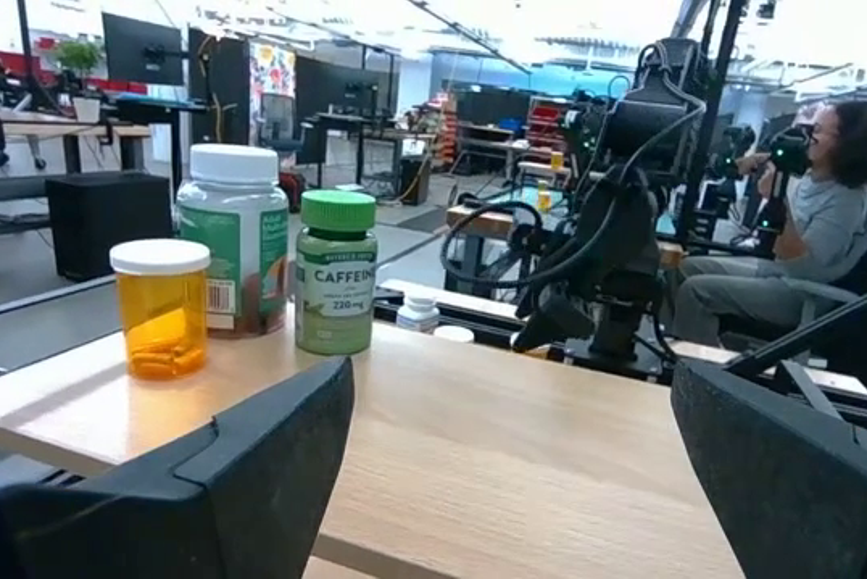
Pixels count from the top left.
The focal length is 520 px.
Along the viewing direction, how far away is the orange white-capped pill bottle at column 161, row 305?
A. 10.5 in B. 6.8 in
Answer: A.
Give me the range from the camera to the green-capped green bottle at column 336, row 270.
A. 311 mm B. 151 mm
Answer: A.
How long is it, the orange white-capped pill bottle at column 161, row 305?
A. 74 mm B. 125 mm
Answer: A.
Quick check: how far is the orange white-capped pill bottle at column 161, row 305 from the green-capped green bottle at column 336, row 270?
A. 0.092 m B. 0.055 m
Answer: A.
